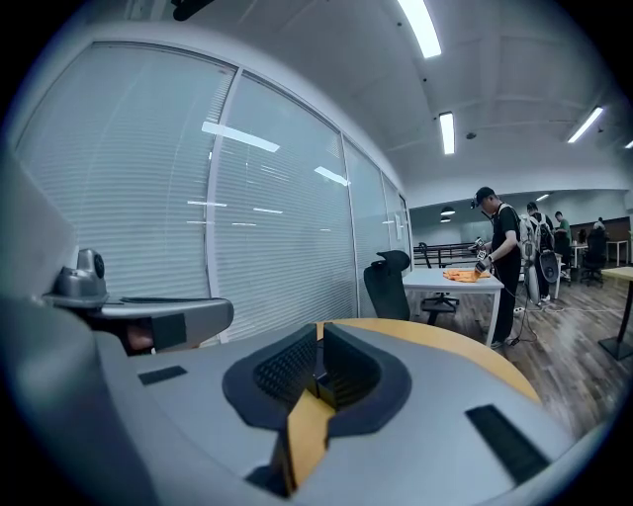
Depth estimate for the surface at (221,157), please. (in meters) 0.560 m
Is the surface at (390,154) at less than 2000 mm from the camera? No
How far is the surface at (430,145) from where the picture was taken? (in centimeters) 276.8 cm
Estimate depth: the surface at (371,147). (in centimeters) 200.9 cm
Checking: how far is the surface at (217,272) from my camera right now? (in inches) 21.6 in
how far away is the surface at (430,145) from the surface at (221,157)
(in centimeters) 451.6 cm
